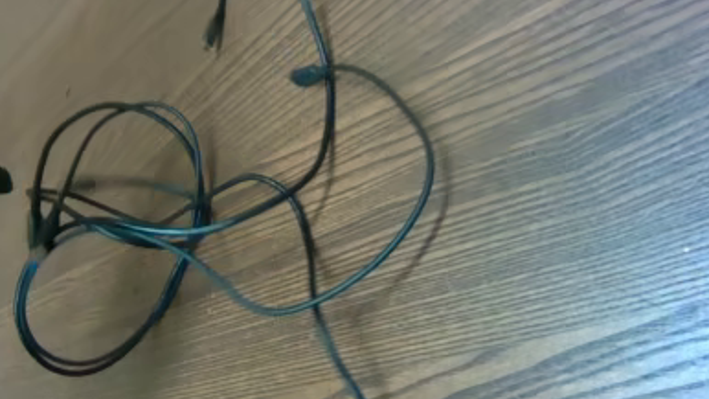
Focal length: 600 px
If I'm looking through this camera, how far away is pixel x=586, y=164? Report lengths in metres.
0.290 m.
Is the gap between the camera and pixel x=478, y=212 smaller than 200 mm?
No.
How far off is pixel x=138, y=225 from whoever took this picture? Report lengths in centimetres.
48.9 cm.
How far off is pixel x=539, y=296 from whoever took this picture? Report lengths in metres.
0.285 m.
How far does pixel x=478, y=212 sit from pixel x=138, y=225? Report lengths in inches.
11.9 in.
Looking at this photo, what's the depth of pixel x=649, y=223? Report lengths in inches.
10.6 in.
